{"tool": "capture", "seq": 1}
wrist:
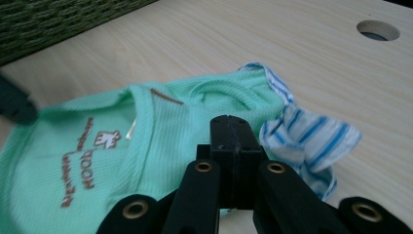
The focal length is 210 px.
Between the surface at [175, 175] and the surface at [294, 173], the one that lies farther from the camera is the surface at [175, 175].
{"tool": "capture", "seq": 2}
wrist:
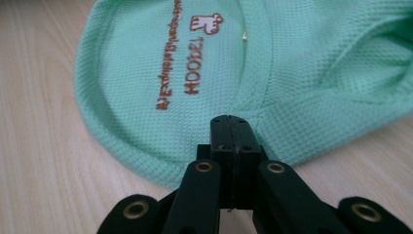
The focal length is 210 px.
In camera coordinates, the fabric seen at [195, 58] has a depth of 128mm.
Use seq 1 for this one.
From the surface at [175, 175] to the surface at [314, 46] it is 238mm.
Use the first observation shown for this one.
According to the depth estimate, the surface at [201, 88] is 212mm from the camera.
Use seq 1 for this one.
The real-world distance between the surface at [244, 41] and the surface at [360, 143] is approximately 176mm.
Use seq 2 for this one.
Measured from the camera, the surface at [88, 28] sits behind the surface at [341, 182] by 53mm.
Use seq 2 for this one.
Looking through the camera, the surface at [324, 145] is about 87mm away.
